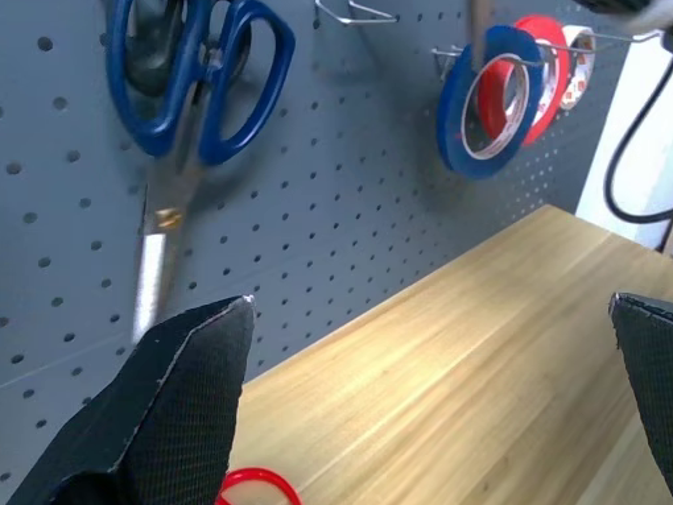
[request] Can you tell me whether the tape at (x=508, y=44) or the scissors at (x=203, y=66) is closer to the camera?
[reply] The scissors is nearer the lens.
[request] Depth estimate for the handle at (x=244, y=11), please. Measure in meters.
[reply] 0.22 m.
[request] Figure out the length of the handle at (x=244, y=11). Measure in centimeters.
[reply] Somewhere around 7 cm.
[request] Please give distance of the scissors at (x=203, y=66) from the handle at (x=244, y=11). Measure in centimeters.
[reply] Best guess: 3 cm.
